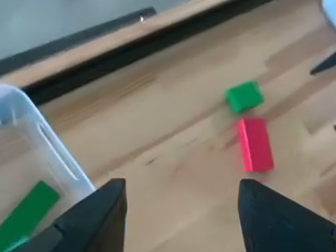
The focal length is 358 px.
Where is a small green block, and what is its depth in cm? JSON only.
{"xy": [243, 97], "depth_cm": 41.8}
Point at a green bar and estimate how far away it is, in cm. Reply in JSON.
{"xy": [21, 217], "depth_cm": 32.6}
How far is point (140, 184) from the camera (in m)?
0.377
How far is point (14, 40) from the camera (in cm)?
130.6
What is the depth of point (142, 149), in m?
0.388
